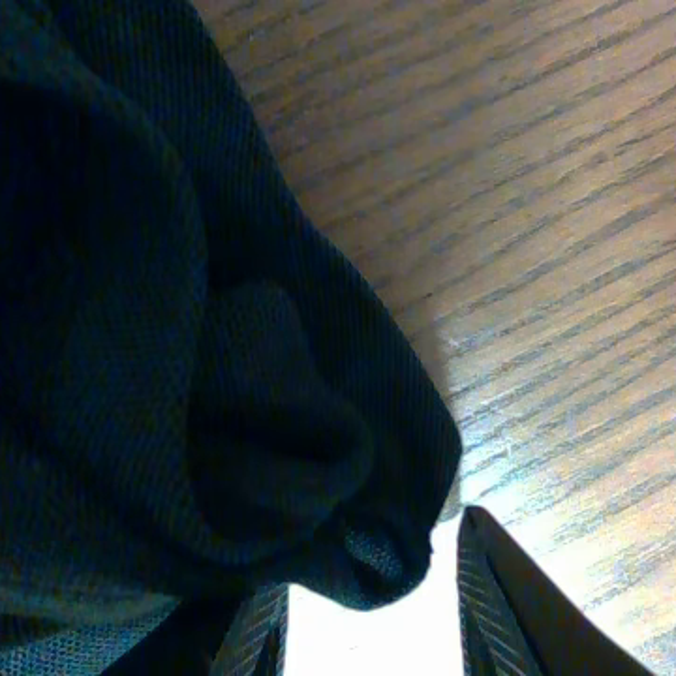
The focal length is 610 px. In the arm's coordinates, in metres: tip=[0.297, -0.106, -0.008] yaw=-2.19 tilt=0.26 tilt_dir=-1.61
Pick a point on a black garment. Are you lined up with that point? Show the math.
Black garment: pixel (113, 421)
Spot straight below the gripper: (366, 559)
Error right in the picture: about -0.032 m
Error up in the picture: about 0.033 m
Picture right, in the arm's axes = (cos(yaw), sin(yaw)) = (cos(-2.19), sin(-2.19)) = (-0.580, -0.814)
Picture up, in the arm's axes = (-sin(yaw), cos(yaw)) = (0.814, -0.580)
Move = error right * picture right + error up * picture up = -0.032 * (-0.580, -0.814) + 0.033 * (0.814, -0.580) = (0.045, 0.007) m
New position = tip + move = (0.297, -0.106) + (0.045, 0.007) = (0.342, -0.099) m
Length of the move = sqrt(0.045^2 + 0.007^2) = 0.046 m
Lined up (within 0.02 m)? 0.046 >= 0.02, so no
